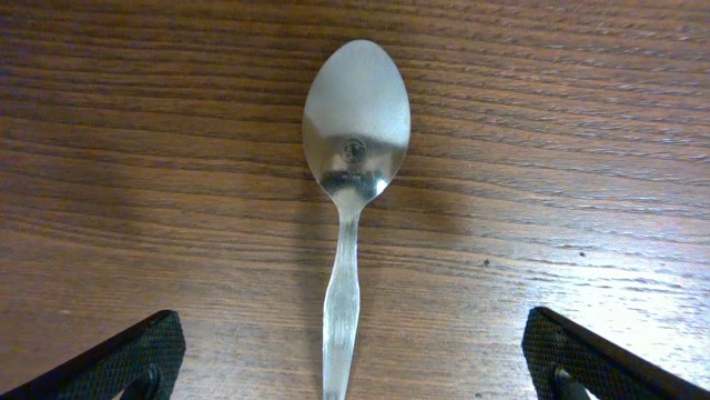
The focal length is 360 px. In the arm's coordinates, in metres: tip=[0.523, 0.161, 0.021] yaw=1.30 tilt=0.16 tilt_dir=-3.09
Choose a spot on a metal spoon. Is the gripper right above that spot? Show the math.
Metal spoon: pixel (356, 112)
Where the gripper would land: (356, 289)
Offset right in the picture ≈ -0.001 m
Offset up in the picture ≈ 0.055 m
Picture right, in the arm's axes = (cos(yaw), sin(yaw)) = (cos(1.30), sin(1.30)) = (0.267, 0.964)
Picture up, in the arm's axes = (-sin(yaw), cos(yaw)) = (-0.964, 0.267)
Move = offset right × picture right + offset up × picture up = -0.001 × (0.267, 0.964) + 0.055 × (-0.964, 0.267) = (-0.053, 0.014) m
New position = tip + move = (0.523, 0.161) + (-0.053, 0.014) = (0.470, 0.175) m
Length of the move = √((-0.053)² + 0.014²) = 0.055 m
Lined up (within 0.02 m)? 0.055 ≥ 0.02, so no
